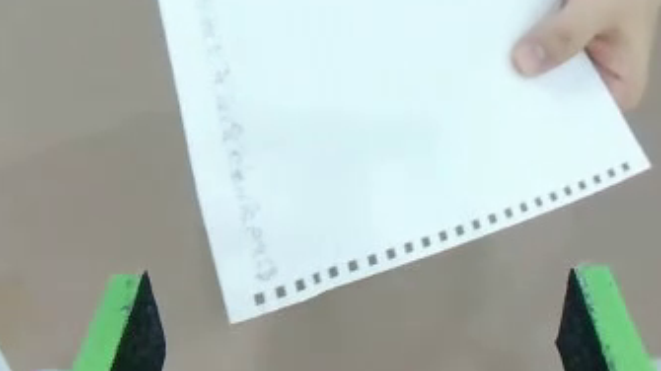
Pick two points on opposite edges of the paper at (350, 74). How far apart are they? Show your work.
Physical size ≈ 25.3 cm
Edges: (185, 130), (548, 9)
Size in the image = sqrt((548 - 185)^2 + (130 - 9)^2) = 383 px
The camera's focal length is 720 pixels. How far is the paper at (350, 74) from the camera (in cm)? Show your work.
Depth = focal length * physical size / size in the image = 720 * 25.3 / 383 = 47.6 cm
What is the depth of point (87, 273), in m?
0.43
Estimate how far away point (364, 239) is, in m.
0.44
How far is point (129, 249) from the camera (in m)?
0.43
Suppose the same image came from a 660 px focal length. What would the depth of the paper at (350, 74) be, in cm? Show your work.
Depth = focal length * physical size / size in the image = 660 * 25.3 / 383 = 43.6 cm
